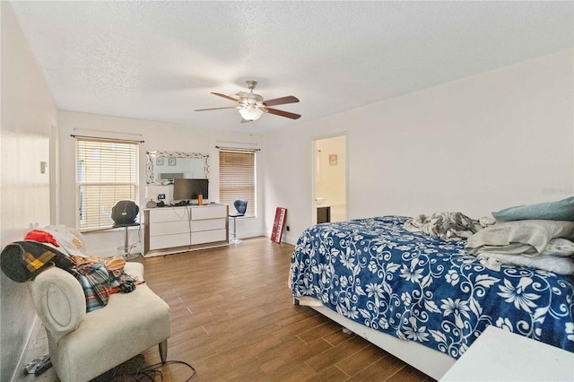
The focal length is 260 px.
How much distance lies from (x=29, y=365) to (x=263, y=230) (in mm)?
4796

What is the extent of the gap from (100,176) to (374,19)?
4856mm

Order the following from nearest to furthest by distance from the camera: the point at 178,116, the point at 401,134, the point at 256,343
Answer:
1. the point at 256,343
2. the point at 401,134
3. the point at 178,116

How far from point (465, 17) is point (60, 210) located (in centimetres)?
569

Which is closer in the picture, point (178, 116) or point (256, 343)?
point (256, 343)

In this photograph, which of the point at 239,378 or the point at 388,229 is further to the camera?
the point at 388,229

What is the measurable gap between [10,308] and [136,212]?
116 inches

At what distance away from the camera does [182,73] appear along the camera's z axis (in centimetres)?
284

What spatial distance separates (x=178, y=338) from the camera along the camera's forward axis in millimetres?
2230

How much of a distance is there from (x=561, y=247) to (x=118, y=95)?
4.58 m

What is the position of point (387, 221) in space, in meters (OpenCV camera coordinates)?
(1.12, 0.35, 2.97)

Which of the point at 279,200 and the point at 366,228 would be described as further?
the point at 279,200

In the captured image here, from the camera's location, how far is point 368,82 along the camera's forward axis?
3146 millimetres

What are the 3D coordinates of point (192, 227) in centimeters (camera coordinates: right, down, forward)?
(-182, 70, 509)

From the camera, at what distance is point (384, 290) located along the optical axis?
191cm

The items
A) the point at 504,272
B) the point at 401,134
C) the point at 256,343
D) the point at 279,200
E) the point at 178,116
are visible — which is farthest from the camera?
the point at 279,200

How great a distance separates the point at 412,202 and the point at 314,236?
170 cm

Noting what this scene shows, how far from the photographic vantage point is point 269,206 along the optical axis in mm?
6246

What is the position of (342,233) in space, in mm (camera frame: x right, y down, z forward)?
(502, 388, 2404)

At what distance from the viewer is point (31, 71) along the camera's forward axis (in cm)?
233

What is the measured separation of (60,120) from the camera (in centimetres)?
423

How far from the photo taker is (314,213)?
509 centimetres

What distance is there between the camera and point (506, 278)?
1391mm
